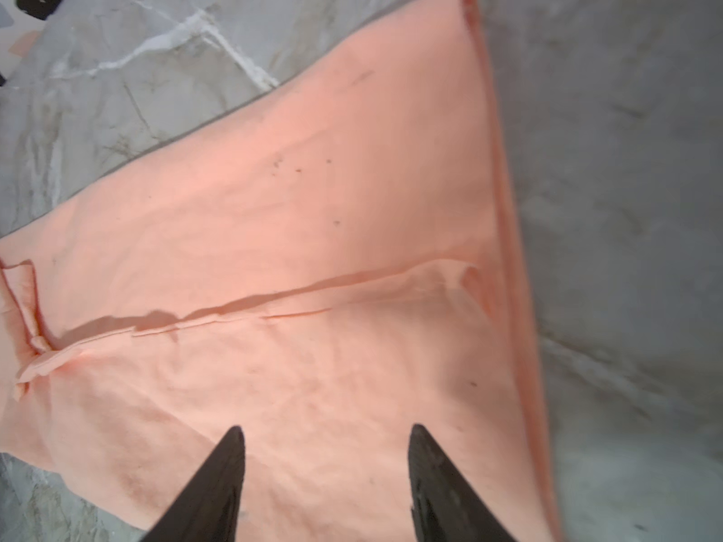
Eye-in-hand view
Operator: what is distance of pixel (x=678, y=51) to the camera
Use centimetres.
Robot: 9.5 cm
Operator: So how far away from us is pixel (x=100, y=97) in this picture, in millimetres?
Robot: 217 mm
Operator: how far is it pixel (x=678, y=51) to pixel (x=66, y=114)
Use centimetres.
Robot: 38.8 cm
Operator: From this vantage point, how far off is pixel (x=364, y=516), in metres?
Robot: 0.137 m
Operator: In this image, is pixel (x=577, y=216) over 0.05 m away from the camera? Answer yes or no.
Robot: yes
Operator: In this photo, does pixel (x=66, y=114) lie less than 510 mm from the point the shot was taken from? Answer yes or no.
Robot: yes
